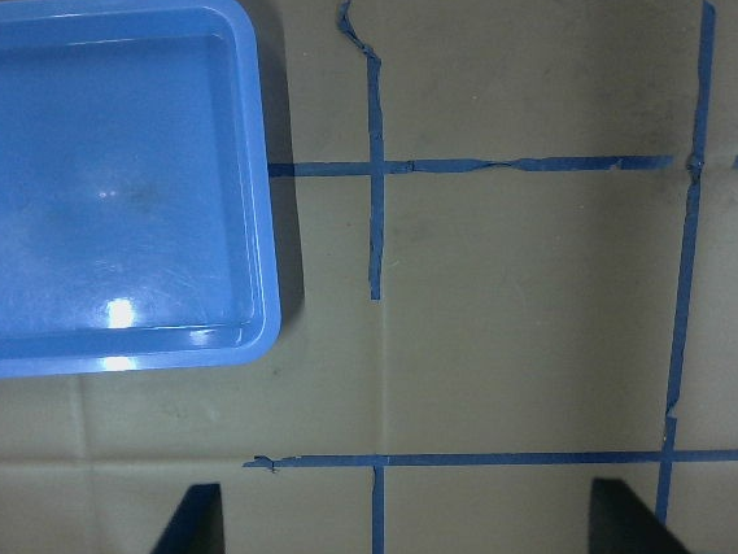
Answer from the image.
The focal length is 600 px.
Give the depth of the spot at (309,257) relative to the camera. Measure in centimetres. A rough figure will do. It's 47 cm away.
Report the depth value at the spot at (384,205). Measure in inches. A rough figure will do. Roughly 18 in from the viewpoint.
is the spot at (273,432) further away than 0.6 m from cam nope
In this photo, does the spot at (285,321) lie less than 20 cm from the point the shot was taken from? nope
